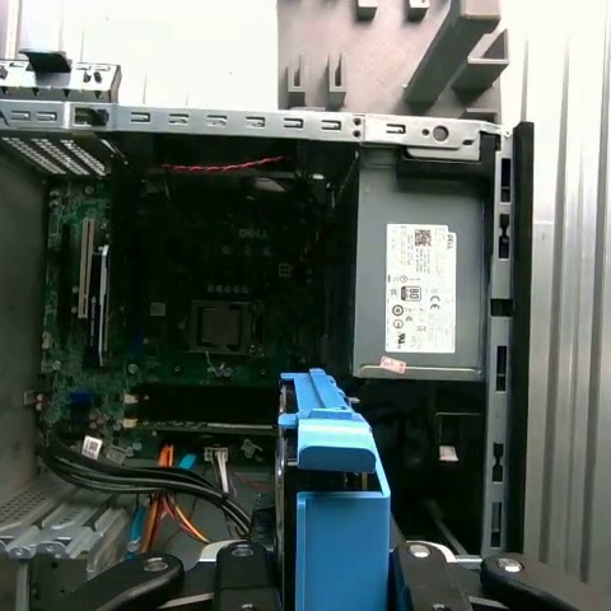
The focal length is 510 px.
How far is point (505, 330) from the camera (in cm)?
29.5
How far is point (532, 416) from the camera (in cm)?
46.4
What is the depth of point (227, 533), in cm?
44.7
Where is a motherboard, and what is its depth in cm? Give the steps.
Location: (185, 283)
Opposite edges: (45, 310), (324, 321)
Apparent size = √((324 − 45)² + (321 − 310)²) = 279 px
Physical size ≈ 24.4 cm
Distance = focal length × physical size / apparent size = 510 × 24.4 / 279 = 44.6 cm
